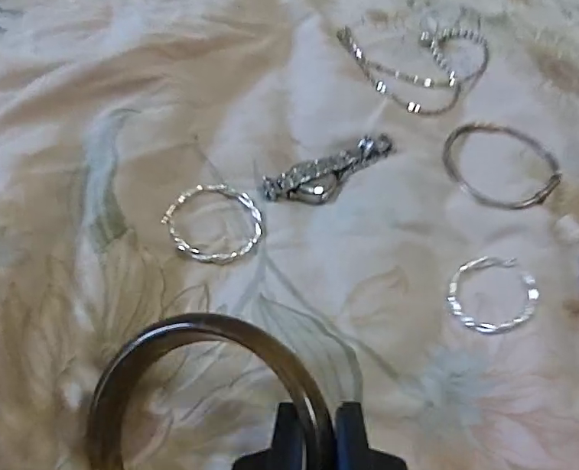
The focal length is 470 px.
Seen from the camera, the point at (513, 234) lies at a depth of 21.1 cm.
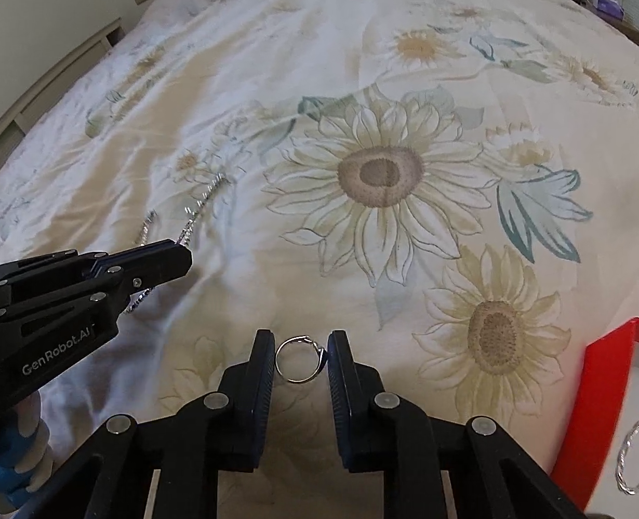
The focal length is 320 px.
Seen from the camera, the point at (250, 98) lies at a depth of 26.4 cm.
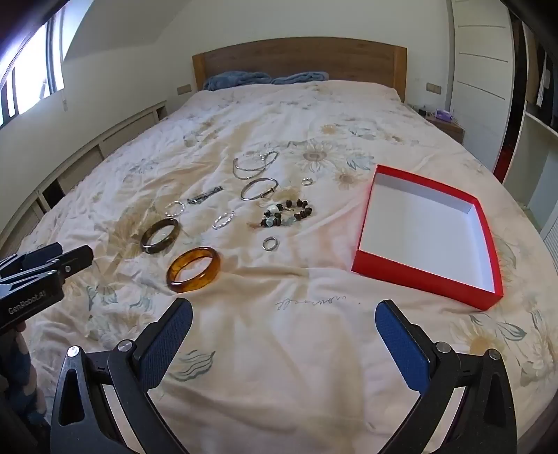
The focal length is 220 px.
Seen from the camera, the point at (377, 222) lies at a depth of 28.7 cm.
